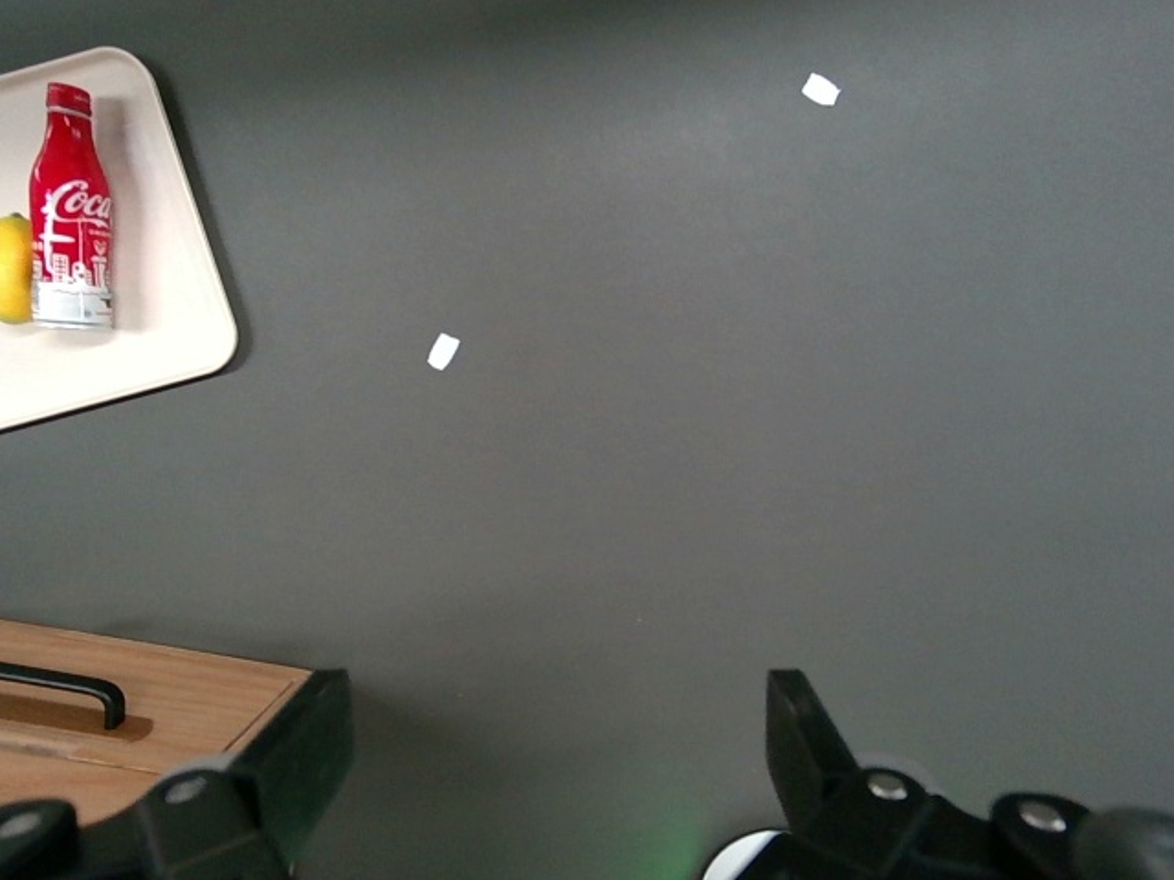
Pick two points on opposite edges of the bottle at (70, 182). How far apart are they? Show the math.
Actual size ≈ 18.8 cm
Endpoints: (68, 84), (73, 326)
Size in pixels = √((73 − 68)² + (326 − 84)²) = 242 px
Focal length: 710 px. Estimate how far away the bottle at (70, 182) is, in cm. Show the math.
Distance from the camera = focal length × actual size ÷ size in pixels = 710 × 18.8 ÷ 242 = 55.2 cm
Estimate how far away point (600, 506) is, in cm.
61.4
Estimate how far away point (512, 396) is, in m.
0.60
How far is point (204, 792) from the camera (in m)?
0.10
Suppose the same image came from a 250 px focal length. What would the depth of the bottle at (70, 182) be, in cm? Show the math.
Distance from the camera = focal length × actual size ÷ size in pixels = 250 × 18.8 ÷ 242 = 19.4 cm
